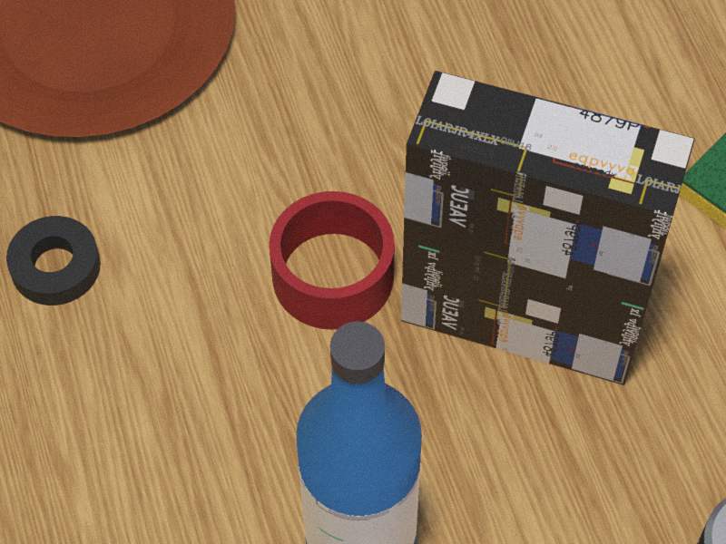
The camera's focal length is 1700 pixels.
Measured from the camera, point <633, 186> is 105.6 cm away.
Checking the bottle located at <358, 450> against point <84, 508>, the one with less depth is the bottle located at <358, 450>.
The distance between the lens and the box located at <535, 224> is 110.4 cm.
The 3D distance between the bottle located at <358, 450> and the box located at <535, 224> comes to 21.3 cm.
The depth of point <566, 269> is 113.8 cm.
The camera's distance to point <604, 302> comes out to 115.8 cm.
